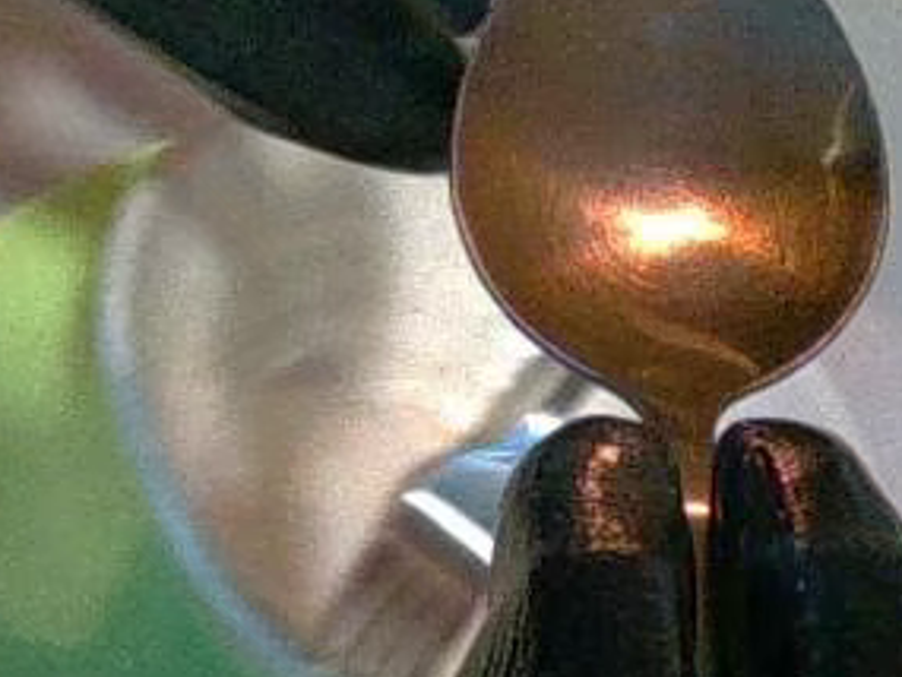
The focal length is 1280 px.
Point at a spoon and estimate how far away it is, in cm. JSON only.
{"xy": [672, 147], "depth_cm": 12.1}
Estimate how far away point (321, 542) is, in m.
0.236
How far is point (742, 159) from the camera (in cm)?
12.1
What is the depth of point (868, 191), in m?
0.124
